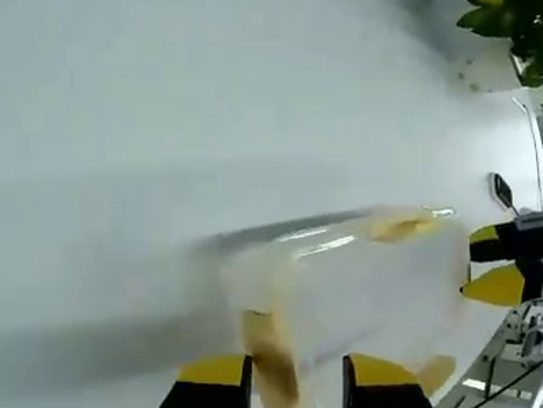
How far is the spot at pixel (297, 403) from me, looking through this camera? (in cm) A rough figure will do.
10 centimeters.

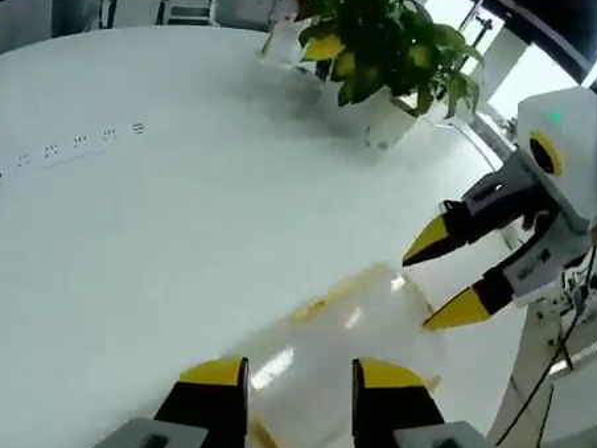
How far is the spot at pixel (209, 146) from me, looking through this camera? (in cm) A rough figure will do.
35 centimeters.

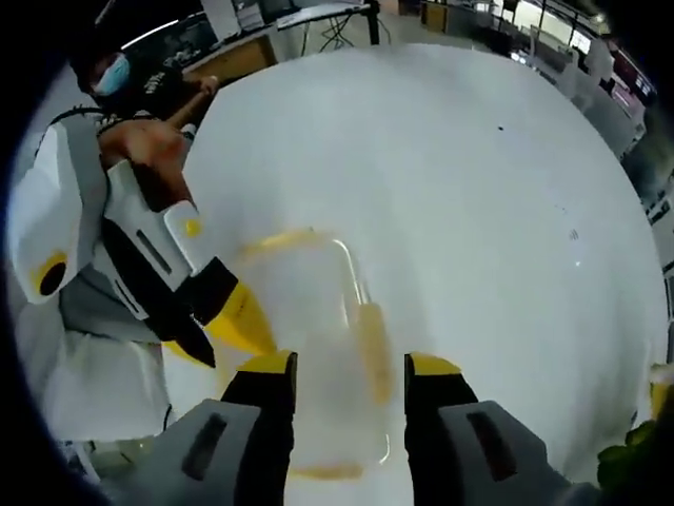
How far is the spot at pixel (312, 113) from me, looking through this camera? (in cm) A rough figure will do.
32 centimeters.

